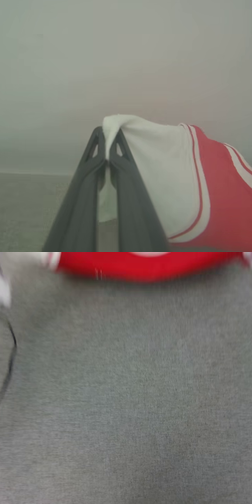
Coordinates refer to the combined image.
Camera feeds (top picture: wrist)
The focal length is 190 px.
The depth at the plain pale wall at 25,61 is 30 cm.
The depth at point 7,205 is 23 cm.
The depth at point 114,105 is 37 cm.
